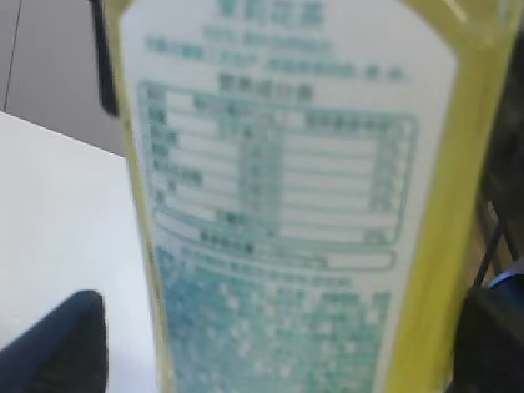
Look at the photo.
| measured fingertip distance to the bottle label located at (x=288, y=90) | 0.06 m |
